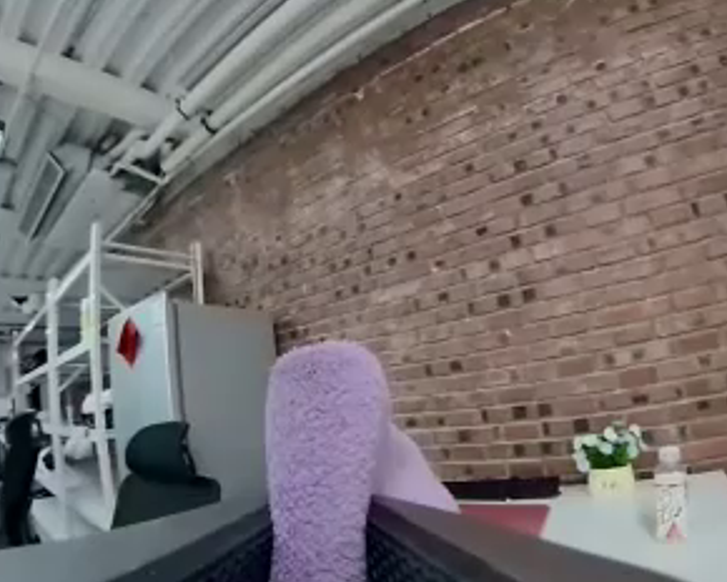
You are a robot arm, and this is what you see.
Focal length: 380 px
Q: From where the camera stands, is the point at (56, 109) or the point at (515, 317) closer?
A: the point at (515, 317)
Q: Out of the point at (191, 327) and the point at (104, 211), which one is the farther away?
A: the point at (104, 211)
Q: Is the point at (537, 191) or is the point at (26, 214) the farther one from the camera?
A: the point at (26, 214)
